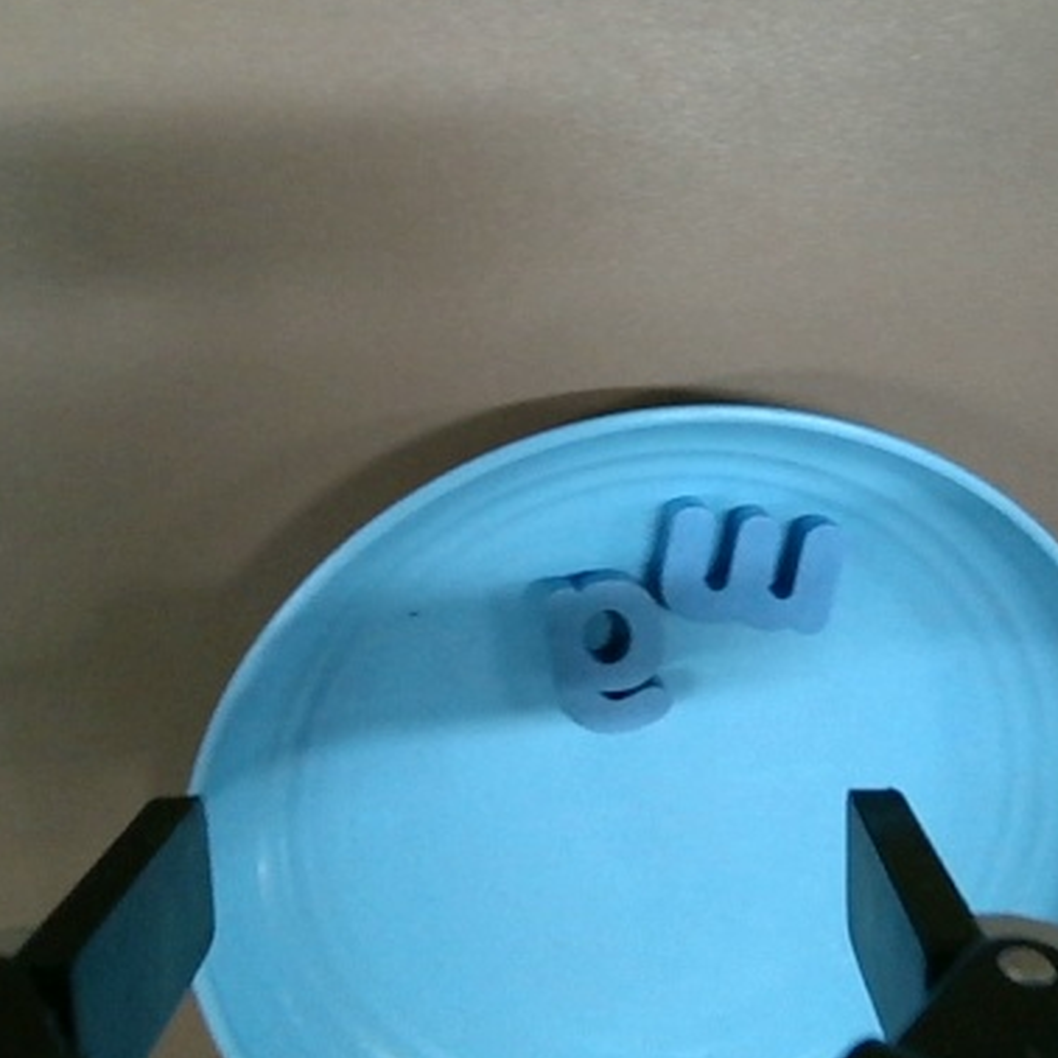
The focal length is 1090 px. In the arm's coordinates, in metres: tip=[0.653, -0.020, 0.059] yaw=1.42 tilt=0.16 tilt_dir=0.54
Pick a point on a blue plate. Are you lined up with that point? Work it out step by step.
Blue plate: at (404, 916)
Spot straight below the gripper: (516, 641)
Gap right in the picture: about -0.025 m
Gap up in the picture: about -0.060 m
Picture right, in the arm's axes = (cos(yaw), sin(yaw)) = (cos(1.42), sin(1.42)) = (0.150, 0.989)
Picture up, in the arm's axes = (-sin(yaw), cos(yaw)) = (-0.989, 0.150)
Move = gap right * picture right + gap up * picture up = -0.025 * (0.150, 0.989) + (-0.060) * (-0.989, 0.150) = (0.056, -0.034) m
Goal = tip + move = (0.653, -0.020) + (0.056, -0.034) = (0.709, -0.054) m
Distance to move = sqrt(0.056^2 + (-0.034)^2) = 0.066 m
Lined up (within 0.02 m)? 0.066 >= 0.02, so no
